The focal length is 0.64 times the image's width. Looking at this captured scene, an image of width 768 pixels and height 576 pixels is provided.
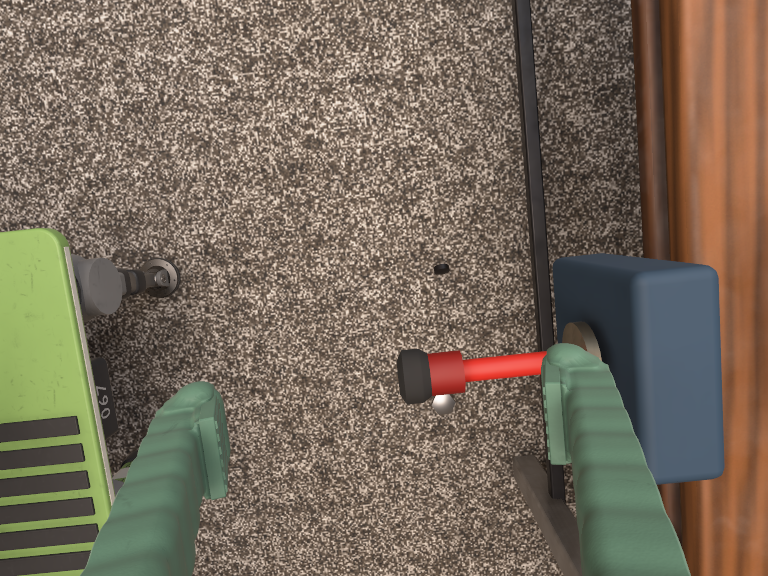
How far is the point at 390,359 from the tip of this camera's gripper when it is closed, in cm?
101.8

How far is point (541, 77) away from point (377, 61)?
384 mm

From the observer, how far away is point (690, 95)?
412 mm

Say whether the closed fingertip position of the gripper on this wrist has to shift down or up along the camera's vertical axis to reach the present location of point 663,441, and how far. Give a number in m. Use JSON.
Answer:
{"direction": "down", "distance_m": 0.036}

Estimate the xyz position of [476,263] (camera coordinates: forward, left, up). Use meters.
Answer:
(1.208, -0.225, 0.060)

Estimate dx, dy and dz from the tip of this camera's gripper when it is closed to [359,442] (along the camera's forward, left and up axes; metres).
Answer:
(1.037, 0.062, -0.340)

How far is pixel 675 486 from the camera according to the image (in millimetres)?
493

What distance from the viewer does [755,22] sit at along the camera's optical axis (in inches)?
15.88

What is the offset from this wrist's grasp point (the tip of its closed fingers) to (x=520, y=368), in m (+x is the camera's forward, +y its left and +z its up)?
(0.114, -0.094, -0.002)

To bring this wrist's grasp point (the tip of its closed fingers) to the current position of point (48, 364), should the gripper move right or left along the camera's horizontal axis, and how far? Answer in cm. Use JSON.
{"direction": "left", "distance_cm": 48.3}

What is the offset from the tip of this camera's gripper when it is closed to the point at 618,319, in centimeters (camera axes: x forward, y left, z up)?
(7.8, -14.4, 3.4)

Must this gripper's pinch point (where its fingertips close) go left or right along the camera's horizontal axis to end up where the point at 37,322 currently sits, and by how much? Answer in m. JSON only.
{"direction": "left", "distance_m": 0.494}

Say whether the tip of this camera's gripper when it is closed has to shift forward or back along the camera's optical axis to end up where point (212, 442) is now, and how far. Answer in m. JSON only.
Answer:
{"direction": "back", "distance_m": 0.040}

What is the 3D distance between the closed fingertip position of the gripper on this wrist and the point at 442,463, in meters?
1.124

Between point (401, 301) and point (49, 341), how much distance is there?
731mm

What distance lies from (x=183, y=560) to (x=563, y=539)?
970mm

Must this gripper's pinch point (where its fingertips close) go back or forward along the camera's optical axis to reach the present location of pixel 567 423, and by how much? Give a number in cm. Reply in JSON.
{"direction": "back", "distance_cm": 4.5}

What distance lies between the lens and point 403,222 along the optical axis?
1.198 m

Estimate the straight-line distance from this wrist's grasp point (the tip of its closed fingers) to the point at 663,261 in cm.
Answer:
21.2

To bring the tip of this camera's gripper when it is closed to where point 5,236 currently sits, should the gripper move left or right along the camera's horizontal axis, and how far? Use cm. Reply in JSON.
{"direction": "left", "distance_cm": 52.9}
